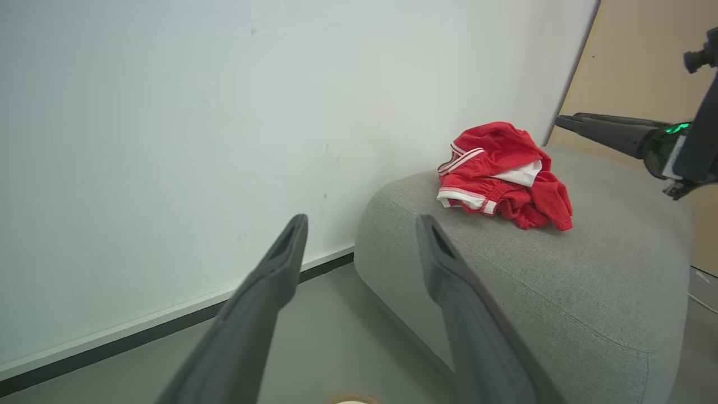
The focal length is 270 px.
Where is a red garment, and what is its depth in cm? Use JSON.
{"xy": [495, 147], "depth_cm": 47.9}
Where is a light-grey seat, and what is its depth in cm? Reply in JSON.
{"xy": [587, 284], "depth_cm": 36.3}
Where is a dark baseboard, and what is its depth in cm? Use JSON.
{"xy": [105, 351], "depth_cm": 49.7}
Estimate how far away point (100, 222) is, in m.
0.41
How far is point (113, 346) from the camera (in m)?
0.50
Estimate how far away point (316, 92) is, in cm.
53.9
